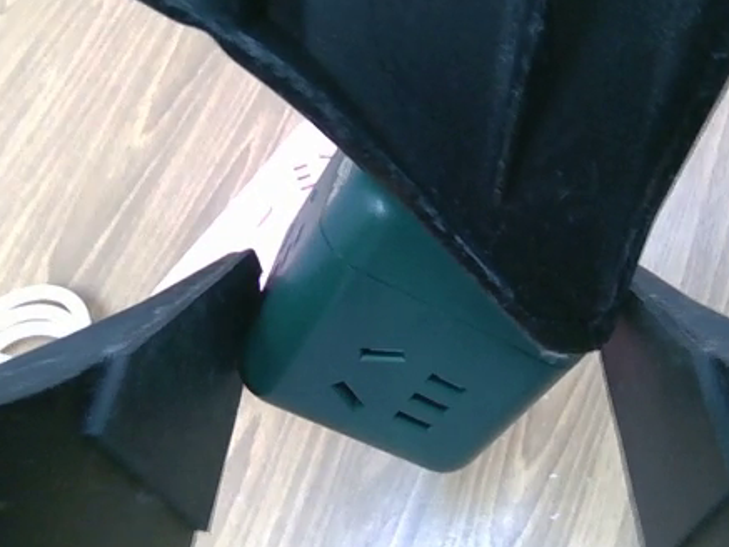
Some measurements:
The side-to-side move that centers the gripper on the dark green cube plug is 0.008 metres left.
